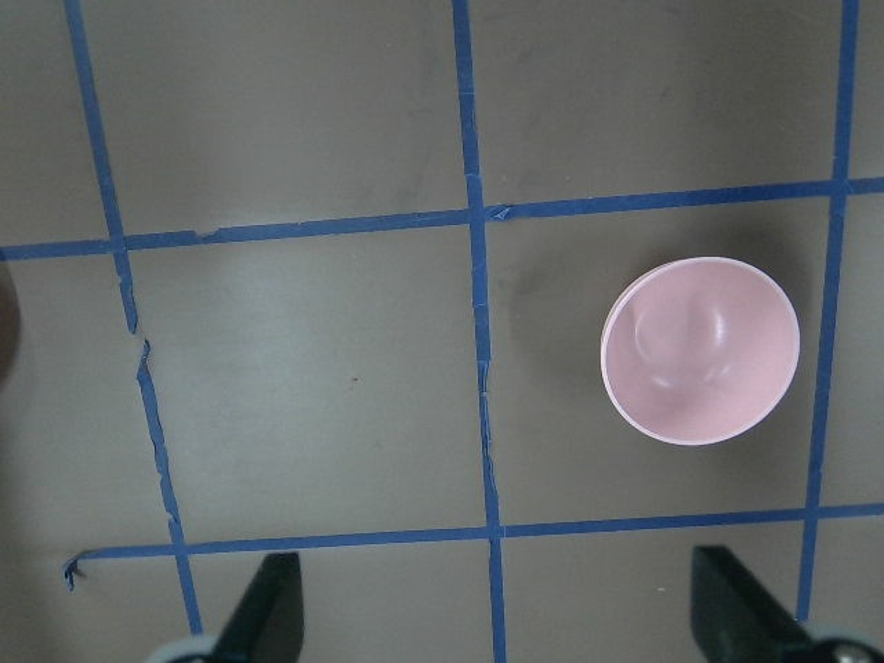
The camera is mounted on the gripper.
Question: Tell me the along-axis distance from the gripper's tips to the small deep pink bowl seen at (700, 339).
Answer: Roughly 0.286 m ahead of the tips.

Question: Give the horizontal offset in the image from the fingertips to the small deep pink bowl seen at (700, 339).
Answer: For the small deep pink bowl seen at (700, 339): 0.161 m to the right.

